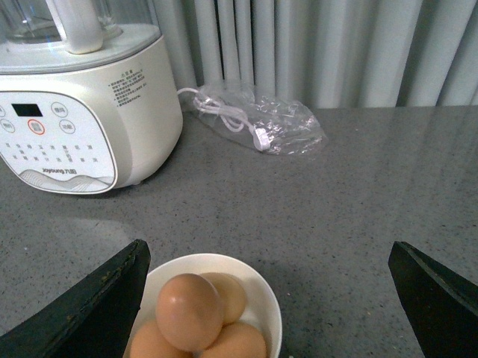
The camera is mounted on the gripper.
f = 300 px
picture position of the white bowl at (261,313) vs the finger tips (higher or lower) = lower
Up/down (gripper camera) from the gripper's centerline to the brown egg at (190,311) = down
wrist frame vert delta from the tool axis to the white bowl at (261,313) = 128 millimeters down
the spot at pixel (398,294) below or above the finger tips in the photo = below
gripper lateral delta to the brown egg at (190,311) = 38 millimeters left
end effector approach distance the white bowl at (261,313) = 68 millimeters
